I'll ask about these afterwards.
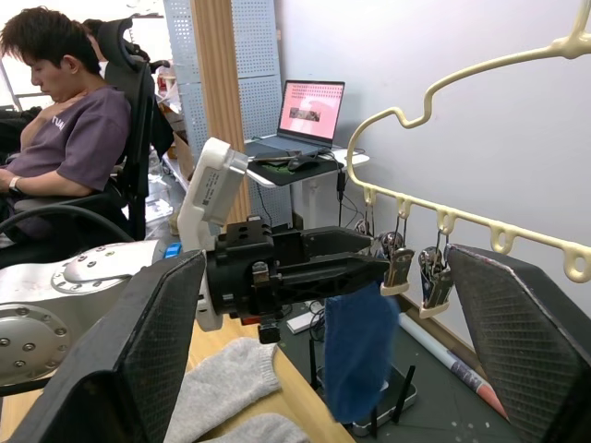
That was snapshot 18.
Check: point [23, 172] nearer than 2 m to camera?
Yes.
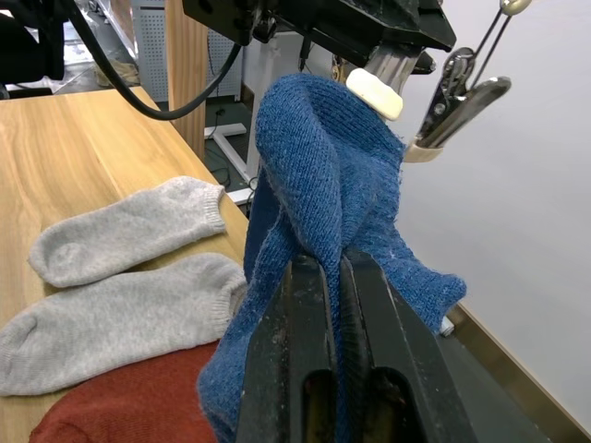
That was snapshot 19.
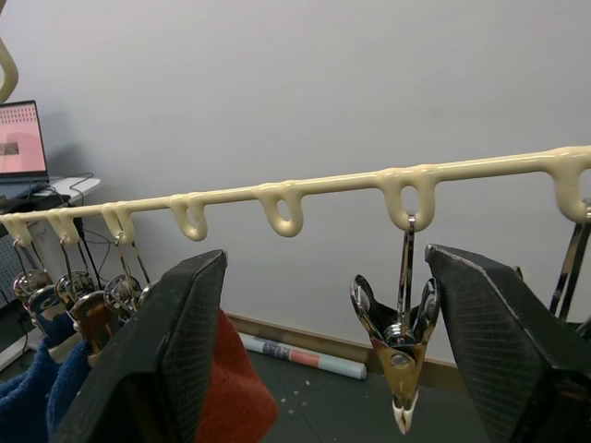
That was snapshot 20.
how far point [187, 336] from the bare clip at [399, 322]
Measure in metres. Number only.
0.064
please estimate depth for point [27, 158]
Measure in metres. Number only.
1.039
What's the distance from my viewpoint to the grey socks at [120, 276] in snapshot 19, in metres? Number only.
0.308
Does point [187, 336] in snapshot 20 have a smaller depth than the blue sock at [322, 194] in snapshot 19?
Yes.
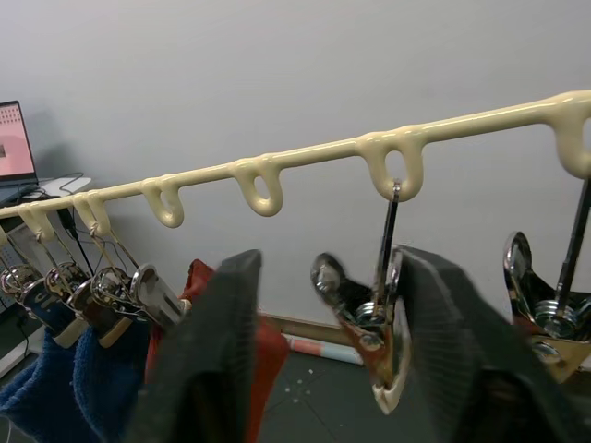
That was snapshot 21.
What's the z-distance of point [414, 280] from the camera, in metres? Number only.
0.088
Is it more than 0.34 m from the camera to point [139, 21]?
Yes.
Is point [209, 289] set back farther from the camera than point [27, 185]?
No.
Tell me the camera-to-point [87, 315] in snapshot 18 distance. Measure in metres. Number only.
0.203
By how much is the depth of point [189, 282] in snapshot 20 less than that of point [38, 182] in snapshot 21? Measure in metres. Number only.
0.952
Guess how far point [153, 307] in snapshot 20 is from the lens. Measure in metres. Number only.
0.070
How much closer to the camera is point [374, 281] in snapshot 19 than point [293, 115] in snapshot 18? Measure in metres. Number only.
1.426
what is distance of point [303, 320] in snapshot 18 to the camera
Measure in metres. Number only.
1.371
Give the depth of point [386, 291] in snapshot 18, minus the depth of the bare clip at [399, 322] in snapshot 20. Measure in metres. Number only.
0.114
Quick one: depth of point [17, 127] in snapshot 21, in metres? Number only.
1.011
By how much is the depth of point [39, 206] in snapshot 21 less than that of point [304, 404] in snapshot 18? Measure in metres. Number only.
0.231
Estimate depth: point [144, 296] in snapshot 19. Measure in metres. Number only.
0.303
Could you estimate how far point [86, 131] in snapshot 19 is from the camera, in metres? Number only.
0.461
